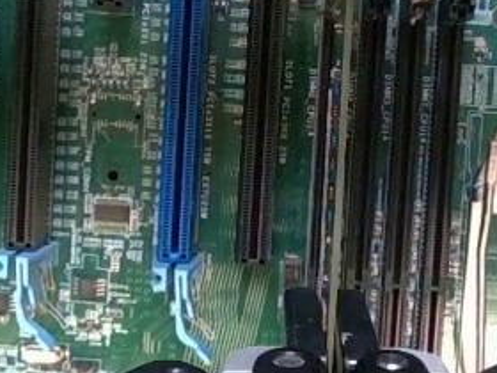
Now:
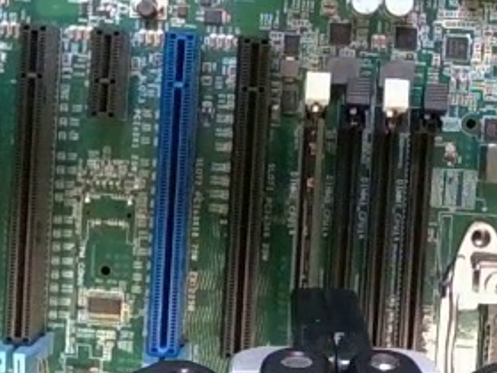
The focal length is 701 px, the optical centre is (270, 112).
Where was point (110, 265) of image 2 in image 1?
[118, 170]
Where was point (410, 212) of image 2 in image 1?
[438, 111]
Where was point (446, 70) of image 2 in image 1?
out of view
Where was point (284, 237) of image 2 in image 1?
[303, 139]
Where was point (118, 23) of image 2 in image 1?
out of view
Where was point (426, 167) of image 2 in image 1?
[455, 63]
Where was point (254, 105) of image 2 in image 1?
out of view
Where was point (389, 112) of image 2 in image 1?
out of view
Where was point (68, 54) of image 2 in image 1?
out of view
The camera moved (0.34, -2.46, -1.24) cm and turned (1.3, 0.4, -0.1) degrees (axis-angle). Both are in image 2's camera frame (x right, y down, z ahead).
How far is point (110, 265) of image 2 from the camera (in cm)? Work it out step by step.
In image 1: (118, 170)
Lens distortion: small
With the camera's turn undone = (118, 170) rotated by (-1.3, -0.4, 0.1) degrees = (112, 186)
Disparity in y = 186 - 265 = -79 px
Pixels from centre = 186 - 112 = 74 px
Depth = (focal length · move down - pixels from centre · move ahead) / disparity = (701 · (-2.46) - 74 · (-1.24)) / (-79) = (-1724.46 - (-91.76)) / (-79) = -1632.7 / (-79) = 20.7 cm
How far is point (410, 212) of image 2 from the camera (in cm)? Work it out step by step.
In image 1: (438, 111)
Lens distortion: small
With the camera's turn undone = (438, 111) rotated by (-1.3, -0.4, 0.1) degrees = (433, 127)
Disparity in y = 127 - 212 = -85 px
Pixels from centre = 127 - 112 = 15 px
Depth = (focal length · move down - pixels from centre · move ahead) / disparity = (701 · (-2.46) - 15 · (-1.24)) / (-85) = (-1724.46 - (-18.6)) / (-85) = -1705.86 / (-85) = 20.1 cm
